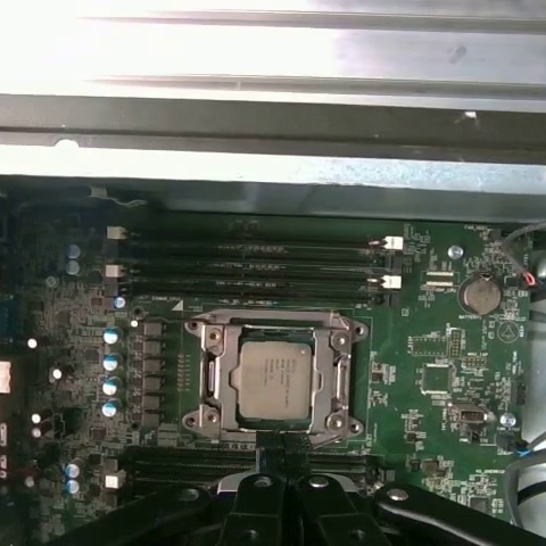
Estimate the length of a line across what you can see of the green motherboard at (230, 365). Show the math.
Real span ≈ 28.7 cm
Opposite edges: (37, 375), (528, 350)
Span in pixels = √((528 - 37)² + (375 - 350)²) = 492 px
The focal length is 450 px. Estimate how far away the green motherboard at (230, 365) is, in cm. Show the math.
Depth = focal length × real span / span in pixels = 450 × 28.7 / 492 = 26.2 cm
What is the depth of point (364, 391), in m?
0.260
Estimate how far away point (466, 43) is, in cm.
27.6
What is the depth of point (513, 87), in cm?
27.7
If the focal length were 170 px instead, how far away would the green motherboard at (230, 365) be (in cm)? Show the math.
Depth = focal length × real span / span in pixels = 170 × 28.7 / 492 = 9.9 cm
